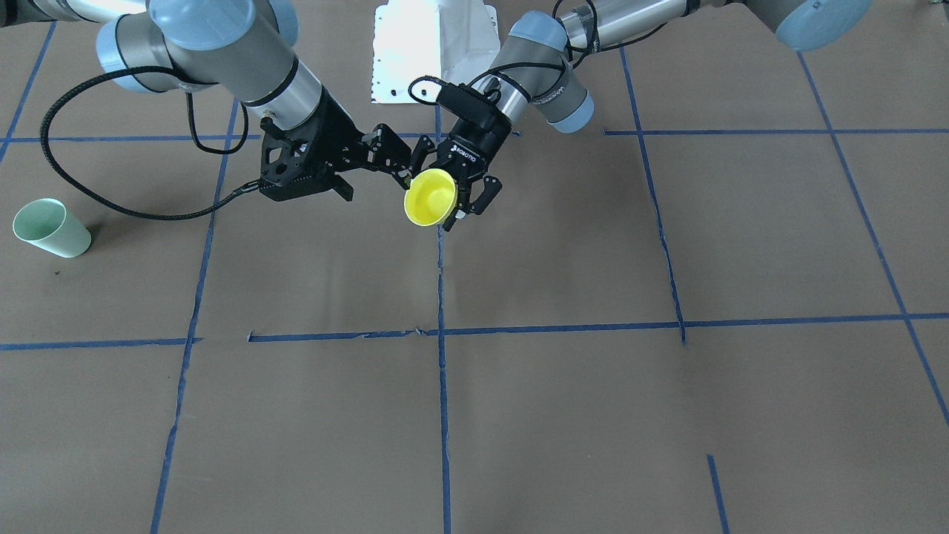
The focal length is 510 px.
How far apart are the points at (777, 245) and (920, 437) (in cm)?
36.3
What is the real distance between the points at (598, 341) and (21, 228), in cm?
93.1
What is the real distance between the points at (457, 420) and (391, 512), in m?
0.157
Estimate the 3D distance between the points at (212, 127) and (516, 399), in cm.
76.0
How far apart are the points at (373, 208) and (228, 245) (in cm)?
25.3
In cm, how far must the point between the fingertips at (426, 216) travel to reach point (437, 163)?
7.9
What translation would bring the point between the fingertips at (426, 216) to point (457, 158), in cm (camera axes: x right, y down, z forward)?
4.6, -8.3, -1.7
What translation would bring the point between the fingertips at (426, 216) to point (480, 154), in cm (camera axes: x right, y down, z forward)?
7.9, -8.7, -2.5
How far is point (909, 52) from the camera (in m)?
1.153
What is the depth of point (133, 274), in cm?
85.1
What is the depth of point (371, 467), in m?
0.750
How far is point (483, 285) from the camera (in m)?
0.872
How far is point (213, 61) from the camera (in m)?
0.461
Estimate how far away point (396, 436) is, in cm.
76.8
